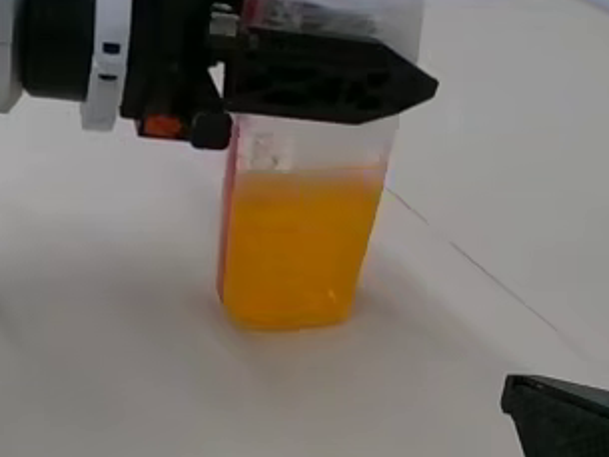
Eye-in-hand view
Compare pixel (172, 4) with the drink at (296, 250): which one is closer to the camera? pixel (172, 4)
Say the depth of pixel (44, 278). 330 millimetres
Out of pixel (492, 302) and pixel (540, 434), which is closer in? pixel (540, 434)
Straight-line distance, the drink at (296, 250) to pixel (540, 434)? 217 millimetres
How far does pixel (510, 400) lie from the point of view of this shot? 107 millimetres
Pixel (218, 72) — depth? 275 millimetres
